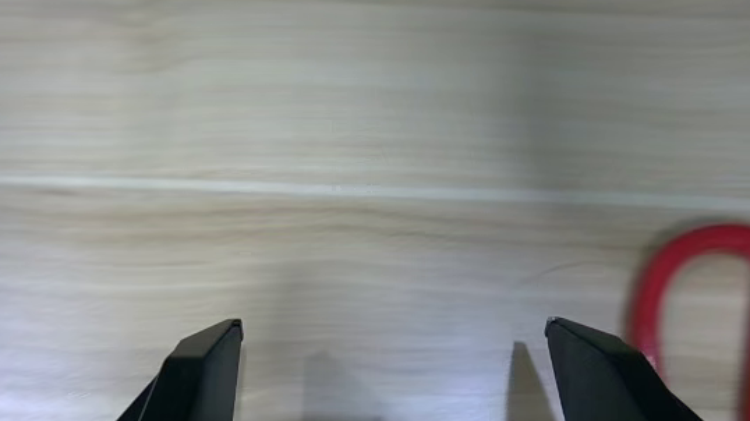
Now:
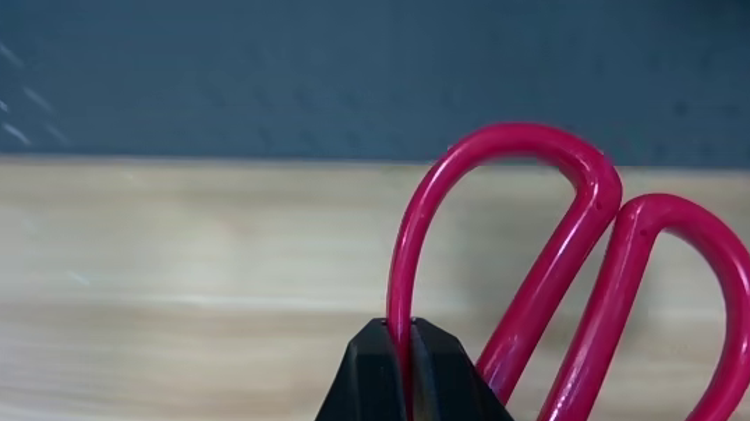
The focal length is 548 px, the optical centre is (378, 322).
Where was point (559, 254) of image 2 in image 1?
moved
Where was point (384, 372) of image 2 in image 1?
on the gripper
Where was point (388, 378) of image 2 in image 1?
on the gripper
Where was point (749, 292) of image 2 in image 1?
moved
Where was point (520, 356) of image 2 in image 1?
on the gripper
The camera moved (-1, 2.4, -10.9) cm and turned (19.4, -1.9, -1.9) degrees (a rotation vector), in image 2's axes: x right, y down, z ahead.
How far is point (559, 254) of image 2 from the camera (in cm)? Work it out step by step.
Match in image 1: it moved, so can't triangulate
Estimated depth ~ 11.9 cm
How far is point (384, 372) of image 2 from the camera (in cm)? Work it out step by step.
Match in image 1: it moves with the camera, so can't triangulate
Estimated depth ~ 10.3 cm
